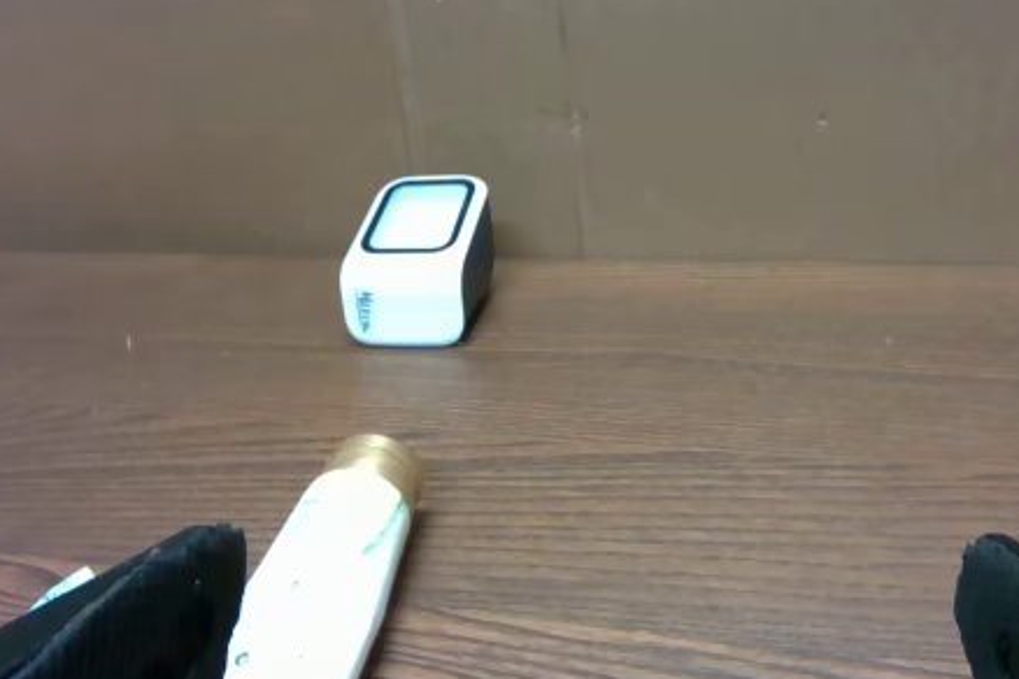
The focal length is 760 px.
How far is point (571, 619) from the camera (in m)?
0.315
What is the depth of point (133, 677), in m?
0.076
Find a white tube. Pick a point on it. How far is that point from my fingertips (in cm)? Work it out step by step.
Where the fingertips would meet: at (598, 568), depth ≈ 9.5 cm
White tube: at (324, 575), depth ≈ 29.9 cm
Forward = object depth - fingertip depth = 29.9 - 9.5 = 20.4 cm
Right of the fingertips ≈ -11.0 cm
Down from the fingertips ≈ 7.8 cm
Distance = √(forward² + right² + down²) = √(20.4² + (-11.0)² + 7.8²) = 24.5 cm
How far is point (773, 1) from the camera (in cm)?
54.8
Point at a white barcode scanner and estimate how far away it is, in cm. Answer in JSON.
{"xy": [417, 261], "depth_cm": 52.3}
